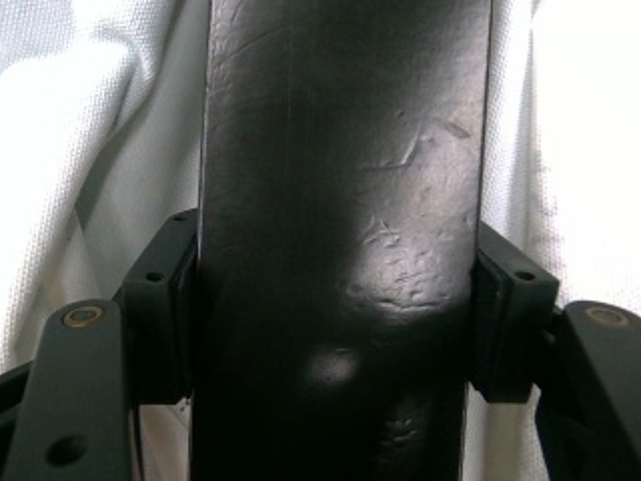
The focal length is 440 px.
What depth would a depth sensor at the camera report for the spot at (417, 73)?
7.9 centimetres
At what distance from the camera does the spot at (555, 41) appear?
10.9 centimetres
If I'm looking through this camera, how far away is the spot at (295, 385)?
8.0 centimetres
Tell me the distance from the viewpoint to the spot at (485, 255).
8.5 centimetres
